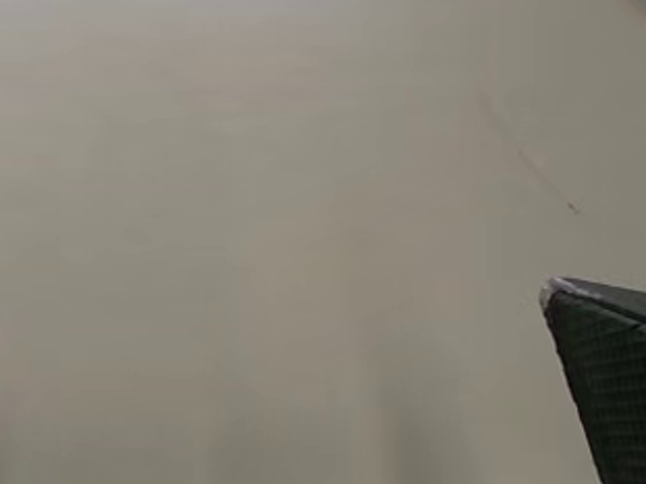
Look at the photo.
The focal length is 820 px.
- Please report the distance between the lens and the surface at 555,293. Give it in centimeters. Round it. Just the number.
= 11
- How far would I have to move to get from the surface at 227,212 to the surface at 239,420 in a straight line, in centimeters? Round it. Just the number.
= 5
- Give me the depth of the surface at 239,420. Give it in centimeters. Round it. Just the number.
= 14
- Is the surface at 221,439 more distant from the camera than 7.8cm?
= yes
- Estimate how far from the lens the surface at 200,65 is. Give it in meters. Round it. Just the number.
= 0.21
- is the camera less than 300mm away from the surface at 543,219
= yes
